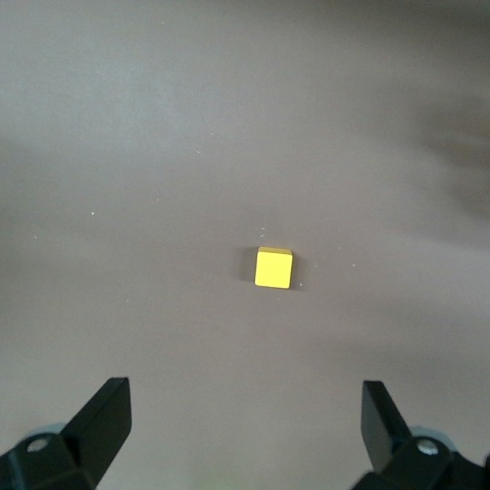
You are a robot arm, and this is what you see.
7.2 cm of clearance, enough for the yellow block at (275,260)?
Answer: Yep
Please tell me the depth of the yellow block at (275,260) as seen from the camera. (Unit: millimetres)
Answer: Maybe 568 mm.
